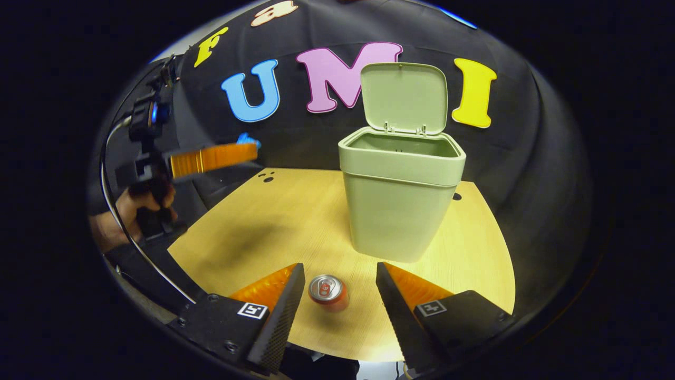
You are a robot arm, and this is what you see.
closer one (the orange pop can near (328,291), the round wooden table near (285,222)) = The orange pop can
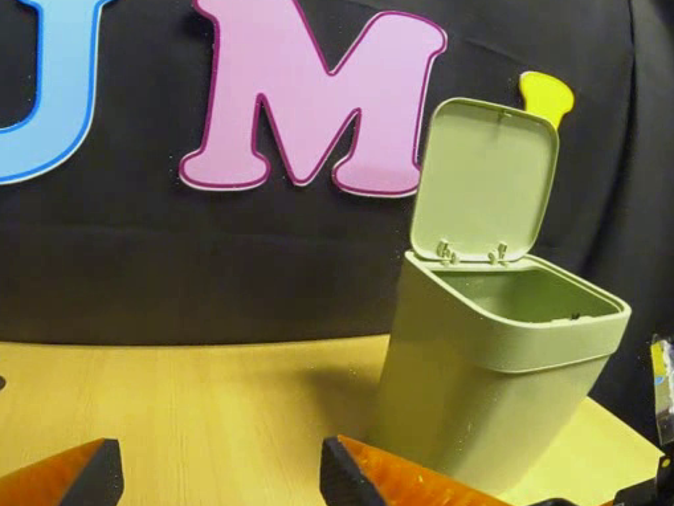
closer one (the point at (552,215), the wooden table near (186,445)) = The wooden table near (186,445)
